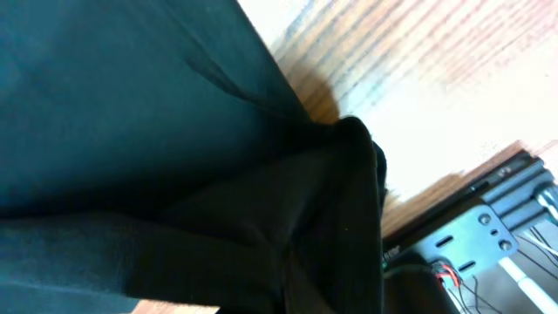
Looking at the surface at column 200, row 38 and the surface at column 392, row 194, the one further back is the surface at column 392, row 194.
The range from the camera to the surface at column 463, row 101 is 21.6 cm.
The camera is separated from the surface at column 459, row 80 by 20.9 cm.
The depth of the surface at column 429, row 221 is 25.4 cm.
From where the picture was taken, the surface at column 541, row 180 is about 22.6 cm away.
